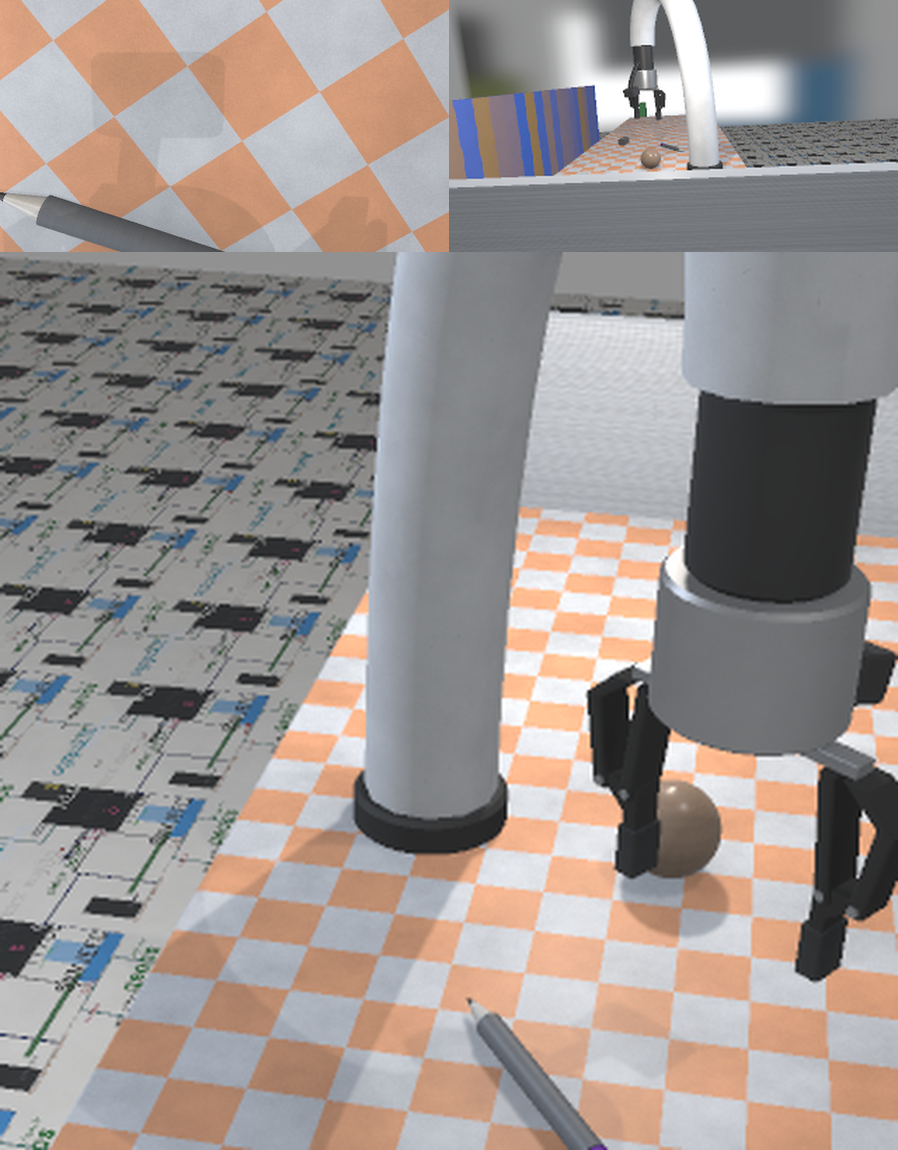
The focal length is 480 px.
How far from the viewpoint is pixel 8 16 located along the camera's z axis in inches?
7.51

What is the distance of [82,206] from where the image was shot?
0.208 m

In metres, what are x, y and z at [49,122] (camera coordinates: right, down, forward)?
(-0.071, -0.001, 0.203)

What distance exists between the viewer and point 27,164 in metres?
0.210

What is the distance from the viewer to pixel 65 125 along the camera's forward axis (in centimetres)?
20.2

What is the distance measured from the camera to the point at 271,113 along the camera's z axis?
19.2cm

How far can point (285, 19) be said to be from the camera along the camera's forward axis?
0.179 metres

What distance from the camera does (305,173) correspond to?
0.650 ft

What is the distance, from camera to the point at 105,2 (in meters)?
0.185

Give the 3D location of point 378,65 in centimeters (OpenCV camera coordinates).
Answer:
(5.9, -2.3, 18.1)

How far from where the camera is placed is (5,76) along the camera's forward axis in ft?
0.652
